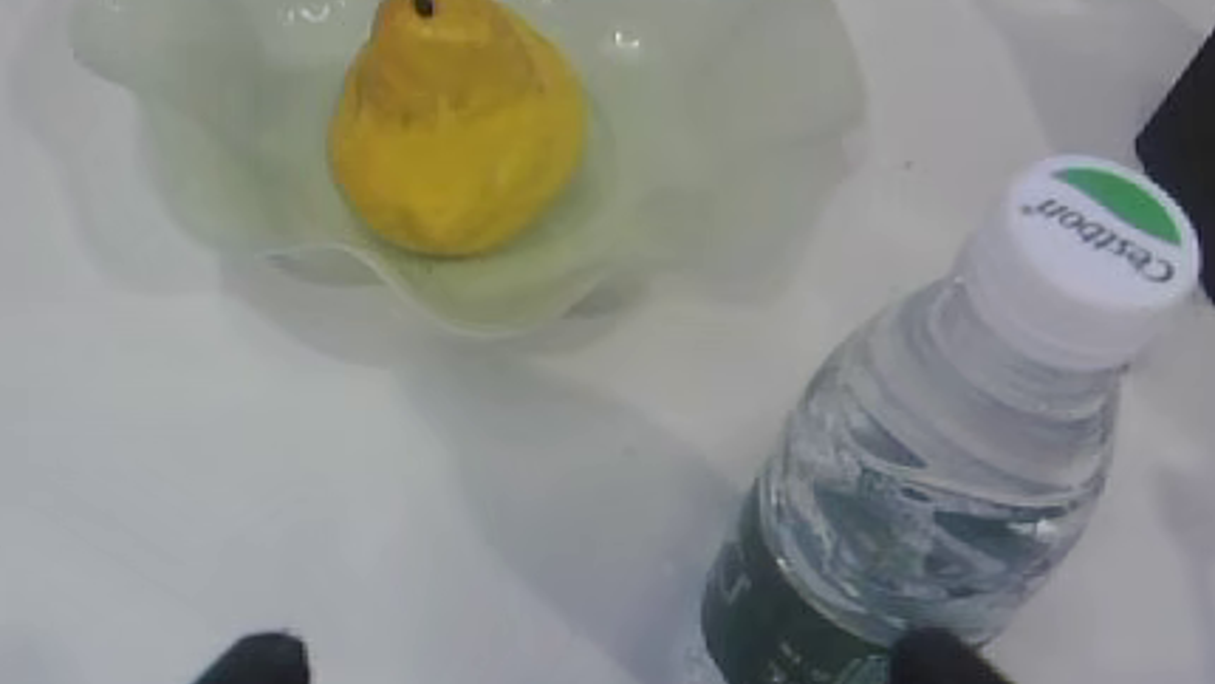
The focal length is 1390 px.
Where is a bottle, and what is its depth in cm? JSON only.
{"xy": [936, 479], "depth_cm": 24.3}
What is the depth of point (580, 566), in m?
0.364
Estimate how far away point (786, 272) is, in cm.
43.0
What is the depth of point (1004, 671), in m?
0.367
